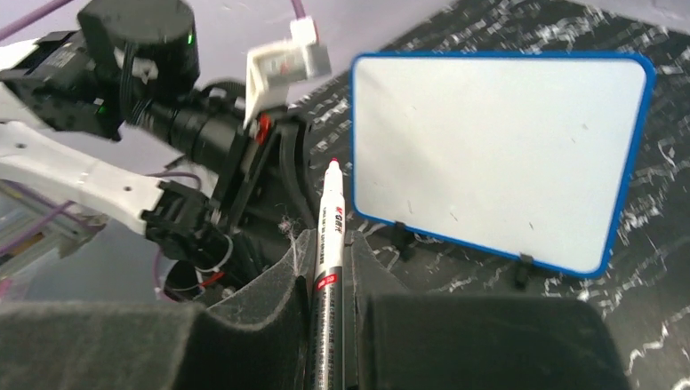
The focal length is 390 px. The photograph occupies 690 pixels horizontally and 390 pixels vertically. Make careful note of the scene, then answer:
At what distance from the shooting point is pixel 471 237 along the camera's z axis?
43.5 cm

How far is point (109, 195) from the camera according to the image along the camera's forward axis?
0.462 metres

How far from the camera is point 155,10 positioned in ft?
0.878

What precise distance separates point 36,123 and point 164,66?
0.157 meters

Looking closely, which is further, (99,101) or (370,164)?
(370,164)

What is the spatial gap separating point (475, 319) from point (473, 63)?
388mm

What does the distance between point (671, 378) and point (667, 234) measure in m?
0.146

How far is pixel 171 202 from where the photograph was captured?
49.5 cm

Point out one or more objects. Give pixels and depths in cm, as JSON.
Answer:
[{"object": "whiteboard", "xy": [499, 163], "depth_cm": 39.0}, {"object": "marker", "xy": [332, 202], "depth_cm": 15.3}]

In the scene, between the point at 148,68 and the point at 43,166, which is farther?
the point at 43,166

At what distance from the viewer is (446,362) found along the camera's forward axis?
31 millimetres

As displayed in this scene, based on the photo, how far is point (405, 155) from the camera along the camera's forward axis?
45.5cm

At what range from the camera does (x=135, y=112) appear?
302 mm

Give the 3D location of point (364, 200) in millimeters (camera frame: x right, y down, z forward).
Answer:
(26, 7, 513)

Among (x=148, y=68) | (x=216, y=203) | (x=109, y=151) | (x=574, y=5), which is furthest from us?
(x=109, y=151)

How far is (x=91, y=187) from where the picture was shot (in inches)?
17.93

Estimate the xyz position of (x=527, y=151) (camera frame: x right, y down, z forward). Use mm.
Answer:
(178, -42, 371)

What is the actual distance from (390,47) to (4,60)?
632 millimetres
